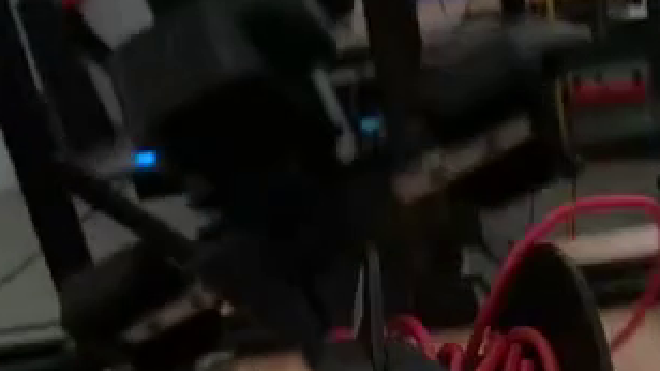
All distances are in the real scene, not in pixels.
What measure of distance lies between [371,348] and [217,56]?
0.443 ft

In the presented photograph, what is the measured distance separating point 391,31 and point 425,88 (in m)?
0.362

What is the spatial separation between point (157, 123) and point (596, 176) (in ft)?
10.885

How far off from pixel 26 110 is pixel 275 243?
1.600 feet

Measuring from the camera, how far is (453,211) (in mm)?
250

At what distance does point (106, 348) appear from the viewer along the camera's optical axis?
0.254 meters

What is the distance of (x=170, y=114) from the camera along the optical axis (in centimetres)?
21.4

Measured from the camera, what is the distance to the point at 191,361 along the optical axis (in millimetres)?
277

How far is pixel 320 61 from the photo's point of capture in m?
0.223

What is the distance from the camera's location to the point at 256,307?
23.9 centimetres

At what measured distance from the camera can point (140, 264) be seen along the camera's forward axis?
0.253 meters

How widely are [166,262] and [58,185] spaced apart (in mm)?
457

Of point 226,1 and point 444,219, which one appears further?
point 444,219

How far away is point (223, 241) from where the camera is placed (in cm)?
24.4

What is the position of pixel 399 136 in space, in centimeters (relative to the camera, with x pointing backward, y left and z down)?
(-24.5, -2.4, -1.7)

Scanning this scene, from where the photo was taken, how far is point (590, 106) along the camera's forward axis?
11.724 feet

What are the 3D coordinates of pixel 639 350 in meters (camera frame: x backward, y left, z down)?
(-0.579, -0.260, 0.139)

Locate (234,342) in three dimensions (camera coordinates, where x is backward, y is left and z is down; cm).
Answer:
(-70.1, 9.8, 16.1)
